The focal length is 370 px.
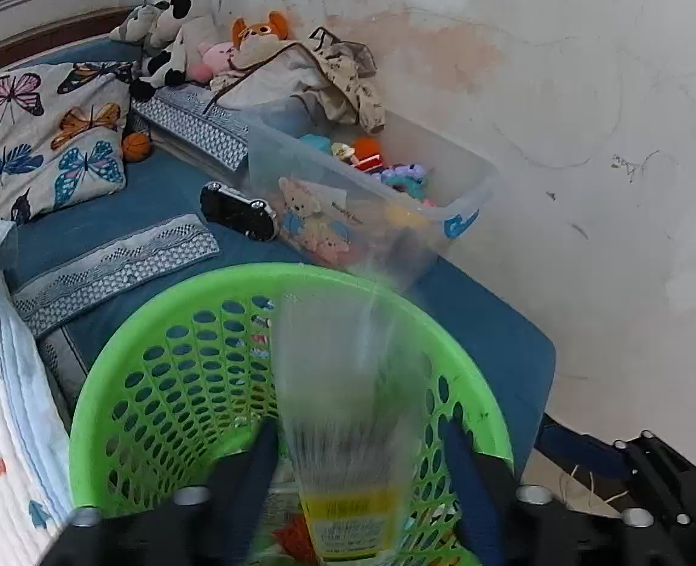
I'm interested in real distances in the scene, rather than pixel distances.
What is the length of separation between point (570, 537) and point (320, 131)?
0.85 metres

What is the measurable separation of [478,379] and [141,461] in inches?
9.89

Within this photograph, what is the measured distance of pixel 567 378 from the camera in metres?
0.79

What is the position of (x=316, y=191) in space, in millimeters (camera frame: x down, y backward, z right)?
(-156, -622, -53)

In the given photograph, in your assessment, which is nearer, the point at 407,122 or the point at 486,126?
the point at 486,126

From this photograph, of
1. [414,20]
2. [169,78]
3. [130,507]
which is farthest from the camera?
[169,78]

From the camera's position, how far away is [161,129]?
917 mm

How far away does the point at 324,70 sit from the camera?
0.69m

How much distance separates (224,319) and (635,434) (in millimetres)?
1014

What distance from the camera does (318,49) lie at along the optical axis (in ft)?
2.44

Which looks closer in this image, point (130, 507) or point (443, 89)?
point (130, 507)

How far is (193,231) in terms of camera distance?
729 millimetres

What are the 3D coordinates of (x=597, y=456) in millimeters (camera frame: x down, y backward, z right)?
(90, -154, 137)

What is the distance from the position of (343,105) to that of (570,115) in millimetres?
464

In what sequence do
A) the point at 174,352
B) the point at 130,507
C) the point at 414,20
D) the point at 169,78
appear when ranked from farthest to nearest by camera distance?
1. the point at 169,78
2. the point at 414,20
3. the point at 174,352
4. the point at 130,507

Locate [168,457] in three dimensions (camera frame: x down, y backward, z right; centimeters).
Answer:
(14.6, -27.2, -15.9)

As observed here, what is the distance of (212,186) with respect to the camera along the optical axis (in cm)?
72.6

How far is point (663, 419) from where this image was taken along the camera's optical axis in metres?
0.63

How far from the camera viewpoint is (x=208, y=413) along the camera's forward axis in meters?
0.33

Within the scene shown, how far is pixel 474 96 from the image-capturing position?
652 millimetres

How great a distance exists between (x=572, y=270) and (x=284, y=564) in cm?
73.5

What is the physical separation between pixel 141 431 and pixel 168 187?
2.560 ft

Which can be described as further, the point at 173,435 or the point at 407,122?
the point at 407,122
